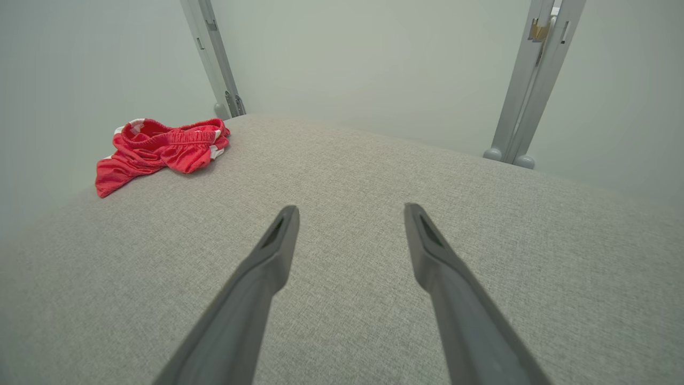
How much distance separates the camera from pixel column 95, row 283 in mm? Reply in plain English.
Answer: The estimated depth of pixel column 95, row 283 from the camera is 250 mm.
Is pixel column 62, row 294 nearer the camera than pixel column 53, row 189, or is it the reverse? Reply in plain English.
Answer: Of pixel column 62, row 294 and pixel column 53, row 189, the lower depth value goes to pixel column 62, row 294.
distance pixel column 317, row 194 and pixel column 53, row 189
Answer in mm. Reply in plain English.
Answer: Between pixel column 317, row 194 and pixel column 53, row 189, the distance is 841 mm.
